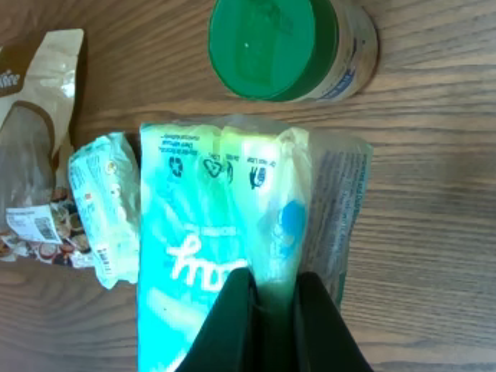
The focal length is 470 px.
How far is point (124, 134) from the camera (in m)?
0.408
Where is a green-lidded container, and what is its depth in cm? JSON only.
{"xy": [295, 48], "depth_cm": 22.0}
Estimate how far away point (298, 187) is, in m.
0.090
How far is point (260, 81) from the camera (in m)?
0.230
